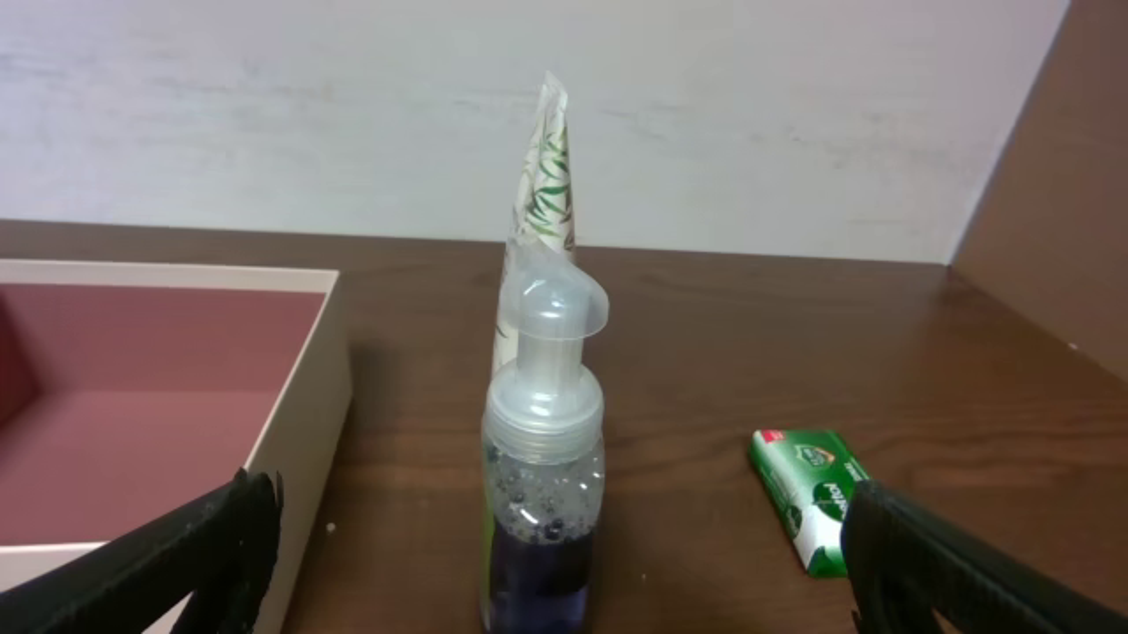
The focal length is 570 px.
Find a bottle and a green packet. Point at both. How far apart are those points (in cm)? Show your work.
Bottle: pixel (541, 421), depth ≈ 18.4 cm
Green packet: pixel (804, 464), depth ≈ 32.0 cm
Difference in the image plane ≈ 15.2 cm
Depth difference = 32.0 − 18.4 = 13.6 cm
Distance = √(difference in the image plane² + depth difference²) = √(15.2² + 13.6²) = 20.4 cm
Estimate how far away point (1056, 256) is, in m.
0.54
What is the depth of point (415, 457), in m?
0.34
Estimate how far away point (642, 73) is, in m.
0.53
